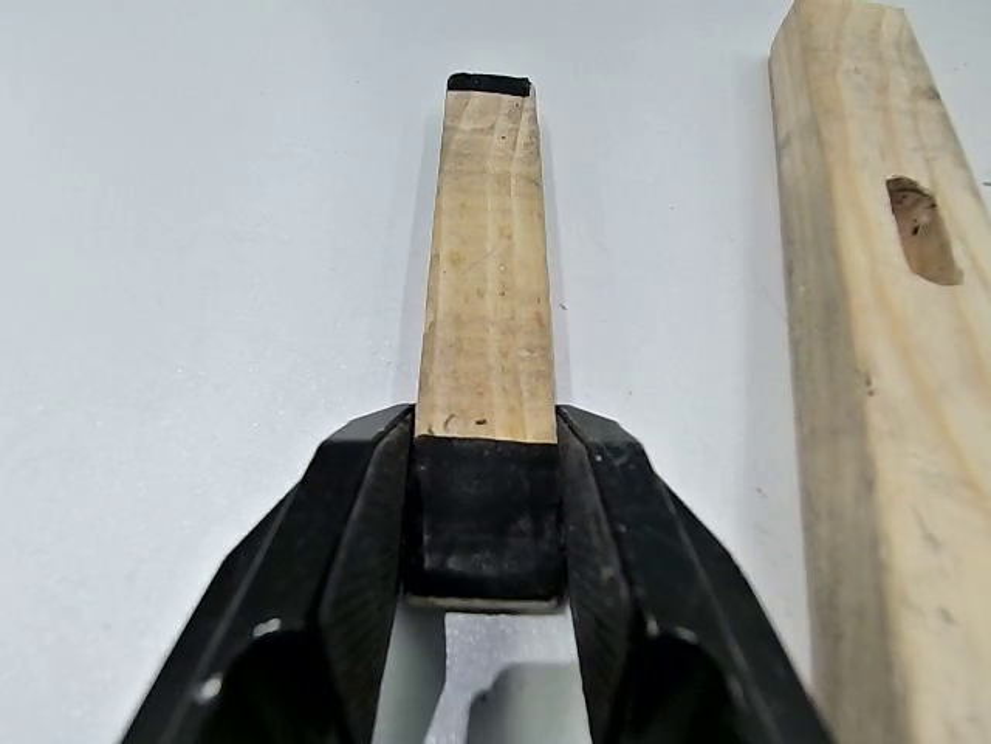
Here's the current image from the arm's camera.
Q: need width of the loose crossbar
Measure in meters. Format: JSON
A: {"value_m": 0.028}
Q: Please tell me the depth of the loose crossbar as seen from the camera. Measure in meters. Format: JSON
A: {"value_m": 0.112}
